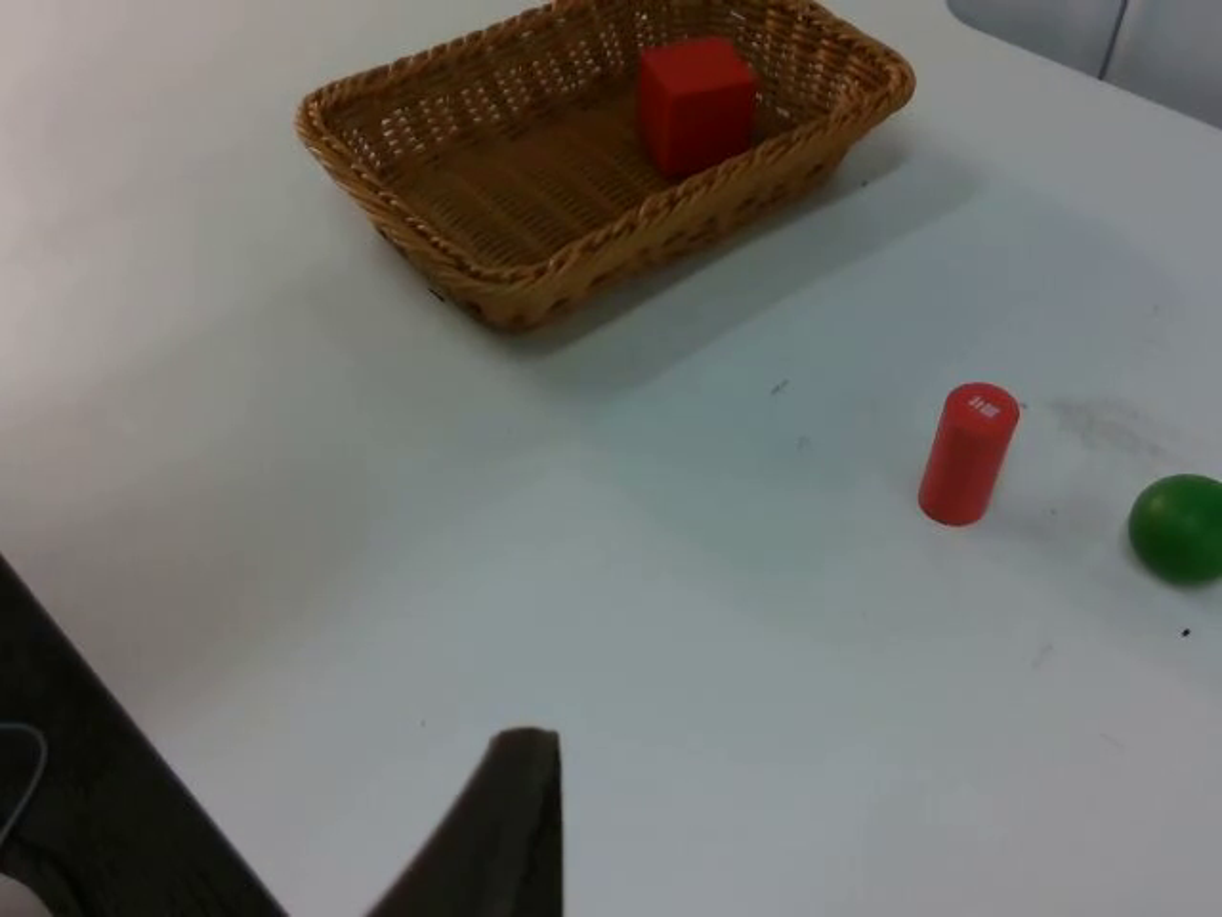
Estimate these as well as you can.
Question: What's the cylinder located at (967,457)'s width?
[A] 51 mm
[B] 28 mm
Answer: [B]

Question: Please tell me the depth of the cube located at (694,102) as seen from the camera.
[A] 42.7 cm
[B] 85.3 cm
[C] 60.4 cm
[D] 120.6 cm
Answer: [C]

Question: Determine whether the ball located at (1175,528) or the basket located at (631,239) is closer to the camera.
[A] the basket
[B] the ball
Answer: [B]

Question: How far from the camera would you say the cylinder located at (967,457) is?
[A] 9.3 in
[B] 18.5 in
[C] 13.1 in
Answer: [B]

